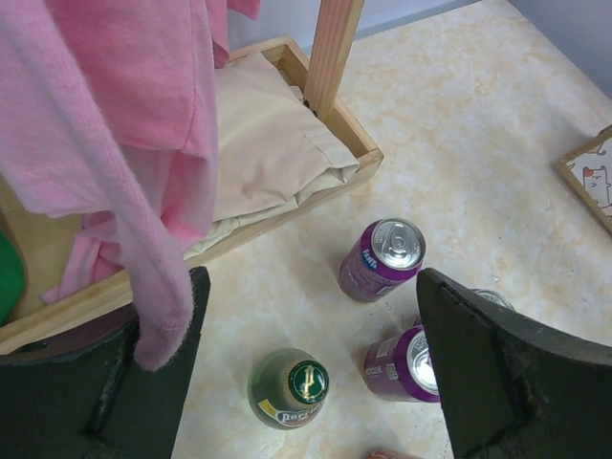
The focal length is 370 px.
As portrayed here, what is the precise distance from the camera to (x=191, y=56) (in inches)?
5.83

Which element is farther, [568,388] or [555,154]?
[555,154]

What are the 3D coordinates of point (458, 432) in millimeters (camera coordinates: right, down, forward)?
(43, 59, 108)

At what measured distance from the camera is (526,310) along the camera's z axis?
47.3 cm

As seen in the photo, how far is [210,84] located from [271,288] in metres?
0.296

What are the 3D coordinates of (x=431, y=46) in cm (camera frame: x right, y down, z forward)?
(21.3, -32.5, 65.4)

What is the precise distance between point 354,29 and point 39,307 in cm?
43.2

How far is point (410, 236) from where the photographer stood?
0.360 m

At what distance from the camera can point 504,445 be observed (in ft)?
0.270

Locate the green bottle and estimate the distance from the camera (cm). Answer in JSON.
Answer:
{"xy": [290, 388], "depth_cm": 22.0}

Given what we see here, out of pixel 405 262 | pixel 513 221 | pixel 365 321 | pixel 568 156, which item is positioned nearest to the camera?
pixel 405 262

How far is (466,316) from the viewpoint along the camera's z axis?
3.97 inches

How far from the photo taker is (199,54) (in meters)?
0.151

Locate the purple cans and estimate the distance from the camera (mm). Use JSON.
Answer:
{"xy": [382, 257], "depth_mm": 347}

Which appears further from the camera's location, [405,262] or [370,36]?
[370,36]

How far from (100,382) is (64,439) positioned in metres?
0.011

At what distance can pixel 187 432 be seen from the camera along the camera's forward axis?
1.186 feet

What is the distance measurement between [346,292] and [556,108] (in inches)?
20.33

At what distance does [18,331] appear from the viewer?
1.099 feet
